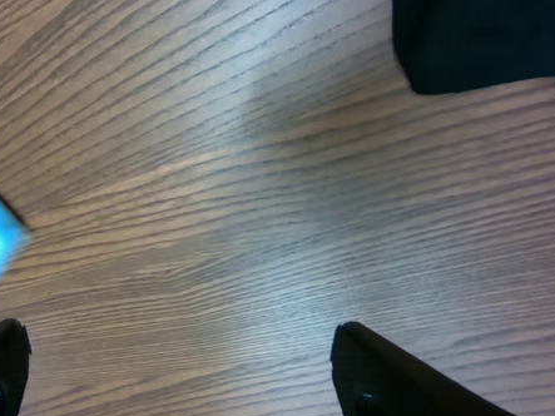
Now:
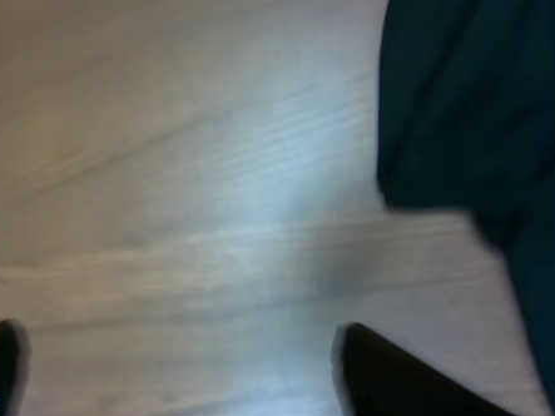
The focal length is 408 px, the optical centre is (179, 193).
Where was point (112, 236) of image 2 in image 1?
[15, 196]
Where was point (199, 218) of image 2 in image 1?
[124, 150]
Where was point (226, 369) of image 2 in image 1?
[208, 339]
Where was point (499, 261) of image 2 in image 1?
out of view
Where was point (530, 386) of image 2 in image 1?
out of view
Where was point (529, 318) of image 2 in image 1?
out of view
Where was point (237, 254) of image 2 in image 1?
[191, 193]
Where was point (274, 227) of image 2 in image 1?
[238, 143]
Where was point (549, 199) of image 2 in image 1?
out of view
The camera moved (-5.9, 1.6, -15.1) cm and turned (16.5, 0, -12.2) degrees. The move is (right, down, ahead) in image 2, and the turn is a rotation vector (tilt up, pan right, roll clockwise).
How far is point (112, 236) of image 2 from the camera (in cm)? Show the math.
In image 1: (15, 196)
Lens distortion: small
Corrected for the turn = (15, 196) rotated by (-16.5, 0, 12.2) degrees = (0, 279)
Parallax in x = 0 - 112 = -112 px
Pixels from centre = 0 - 179 = -179 px
Depth = (focal length * move right - pixels from centre * move ahead) / parallax = (408 * (-5.9) - (-179) * (-15.1)) / (-112) = (-2407.2 - 2702.9) / (-112) = -5110.1 / (-112) = 45.6 cm
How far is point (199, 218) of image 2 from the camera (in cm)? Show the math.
In image 1: (124, 150)
Lens distortion: small
Corrected for the turn = (124, 150) rotated by (-16.5, 0, 12.2) degrees = (121, 257)
Parallax in x = 121 - 199 = -78 px
Pixels from centre = 121 - 179 = -58 px
Depth = (focal length * move right - pixels from centre * move ahead) / parallax = (408 * (-5.9) - (-58) * (-15.1)) / (-78) = (-2407.2 - 875.8) / (-78) = -3283 / (-78) = 42.1 cm
